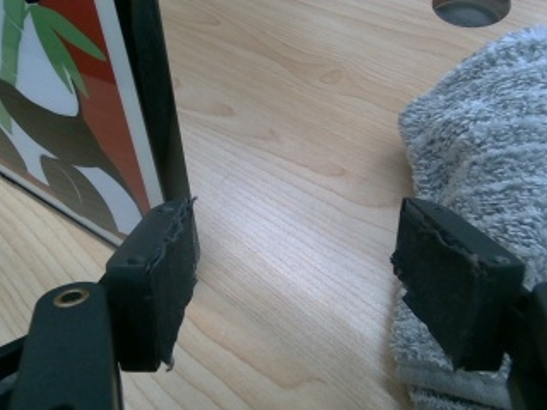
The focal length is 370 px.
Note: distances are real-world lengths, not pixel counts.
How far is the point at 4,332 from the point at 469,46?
32.0cm

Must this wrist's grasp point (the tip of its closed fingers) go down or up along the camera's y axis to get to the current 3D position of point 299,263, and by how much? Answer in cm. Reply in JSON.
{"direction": "down", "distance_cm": 2.1}

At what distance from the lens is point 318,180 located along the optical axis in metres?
0.208

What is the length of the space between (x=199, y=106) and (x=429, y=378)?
0.200 m

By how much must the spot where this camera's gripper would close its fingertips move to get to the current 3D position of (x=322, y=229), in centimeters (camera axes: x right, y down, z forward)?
(1.9, 0.4, 8.2)

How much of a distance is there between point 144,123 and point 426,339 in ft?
0.412

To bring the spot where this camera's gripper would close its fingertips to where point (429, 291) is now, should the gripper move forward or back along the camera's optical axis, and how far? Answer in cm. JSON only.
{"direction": "back", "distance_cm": 2.9}

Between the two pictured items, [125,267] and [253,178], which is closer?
[125,267]

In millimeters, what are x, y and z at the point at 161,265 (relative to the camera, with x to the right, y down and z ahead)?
(-22, 12, 71)

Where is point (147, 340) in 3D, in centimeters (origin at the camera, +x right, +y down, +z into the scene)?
(-2.4, 2.6, 6.9)

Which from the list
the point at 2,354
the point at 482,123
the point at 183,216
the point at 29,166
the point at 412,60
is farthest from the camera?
the point at 412,60

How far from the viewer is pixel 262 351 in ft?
0.563

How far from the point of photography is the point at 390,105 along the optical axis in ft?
0.739

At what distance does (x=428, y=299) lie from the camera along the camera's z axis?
0.278 ft

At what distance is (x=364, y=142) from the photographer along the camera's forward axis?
0.216 m

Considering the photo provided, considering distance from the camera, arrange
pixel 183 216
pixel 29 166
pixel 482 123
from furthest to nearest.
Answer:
pixel 29 166
pixel 482 123
pixel 183 216

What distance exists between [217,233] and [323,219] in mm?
58

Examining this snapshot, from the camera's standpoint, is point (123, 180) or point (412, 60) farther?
point (412, 60)

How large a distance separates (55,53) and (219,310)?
0.421ft

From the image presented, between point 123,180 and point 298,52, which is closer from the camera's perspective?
point 123,180

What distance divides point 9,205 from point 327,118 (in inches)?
8.15

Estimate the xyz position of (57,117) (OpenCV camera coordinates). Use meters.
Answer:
(-0.088, -0.036, 0.148)

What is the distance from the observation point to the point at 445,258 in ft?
0.254

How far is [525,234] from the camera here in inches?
4.75

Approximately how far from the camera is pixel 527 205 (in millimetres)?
123

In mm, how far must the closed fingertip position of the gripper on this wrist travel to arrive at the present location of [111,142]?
78

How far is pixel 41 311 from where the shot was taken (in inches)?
2.38
